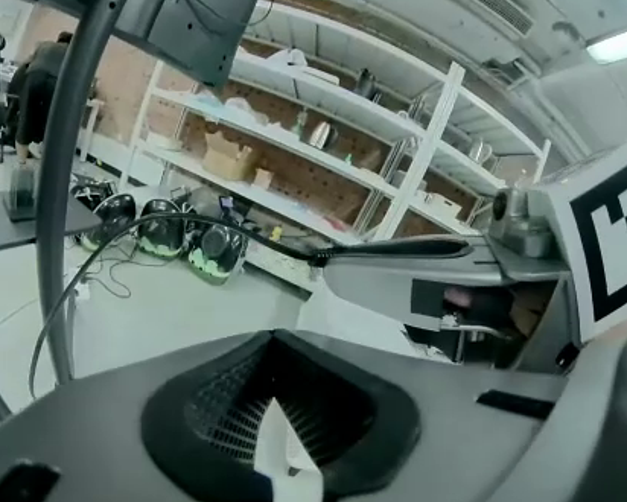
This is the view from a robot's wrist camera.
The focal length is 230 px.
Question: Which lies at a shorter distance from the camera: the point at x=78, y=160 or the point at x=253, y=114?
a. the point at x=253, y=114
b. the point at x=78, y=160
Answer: a

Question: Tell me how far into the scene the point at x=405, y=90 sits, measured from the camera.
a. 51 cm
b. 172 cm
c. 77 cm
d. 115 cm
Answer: b

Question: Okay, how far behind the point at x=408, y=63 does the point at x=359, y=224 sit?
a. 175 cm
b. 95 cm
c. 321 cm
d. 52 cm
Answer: b

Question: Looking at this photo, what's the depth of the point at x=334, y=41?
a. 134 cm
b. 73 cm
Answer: a

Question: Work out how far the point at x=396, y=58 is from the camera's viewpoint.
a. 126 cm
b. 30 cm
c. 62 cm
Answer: a

